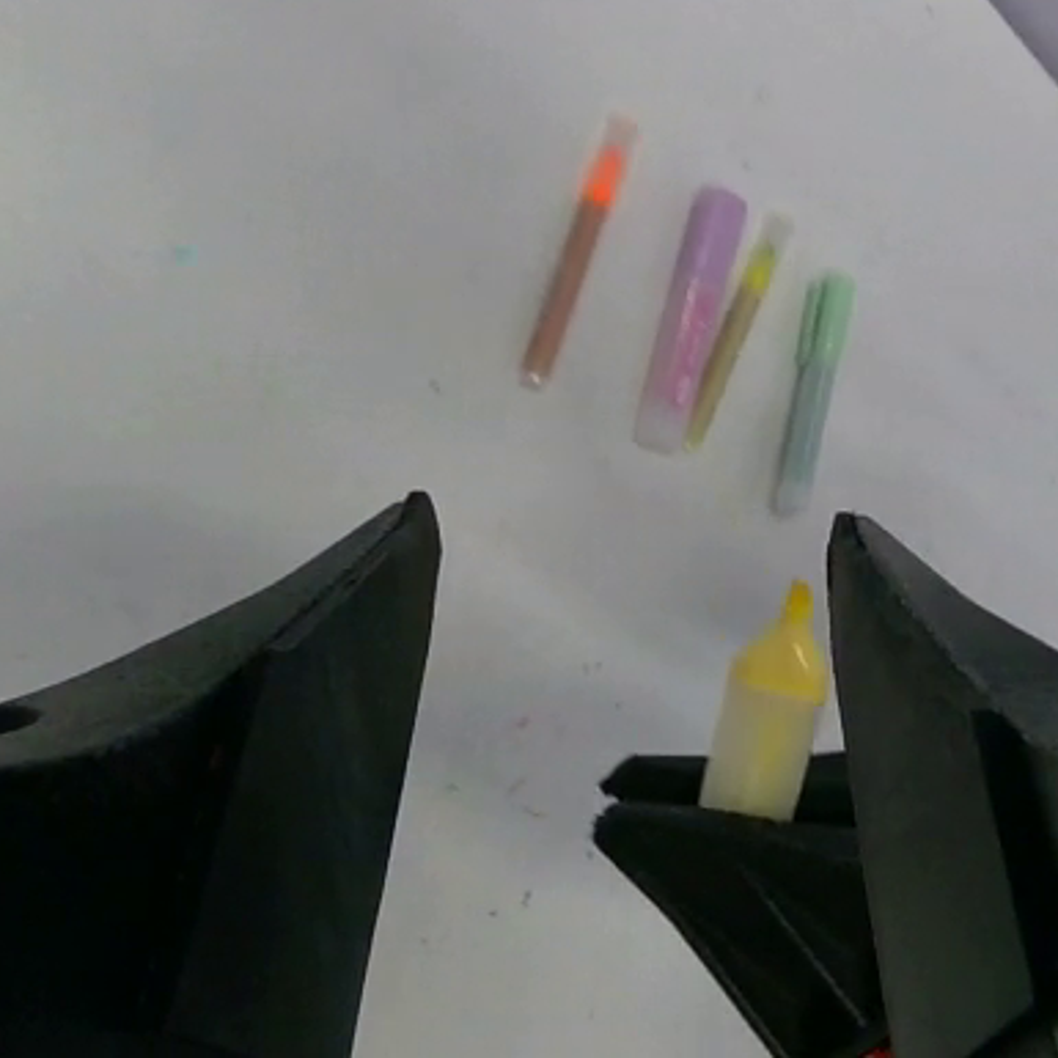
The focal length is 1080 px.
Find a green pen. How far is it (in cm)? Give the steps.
Location: (831, 295)
Edges: (787, 514), (834, 274)
Size in pixels = √((834 − 787)² + (514 − 274)²) = 245 px
Physical size ≈ 12.0 cm
Depth = focal length × physical size / size in pixels = 1080 × 12.0 / 245 = 52.9 cm
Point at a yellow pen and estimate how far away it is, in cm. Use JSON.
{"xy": [776, 226], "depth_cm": 51.8}
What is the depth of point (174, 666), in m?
0.089
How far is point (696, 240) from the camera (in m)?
0.478
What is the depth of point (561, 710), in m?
0.468
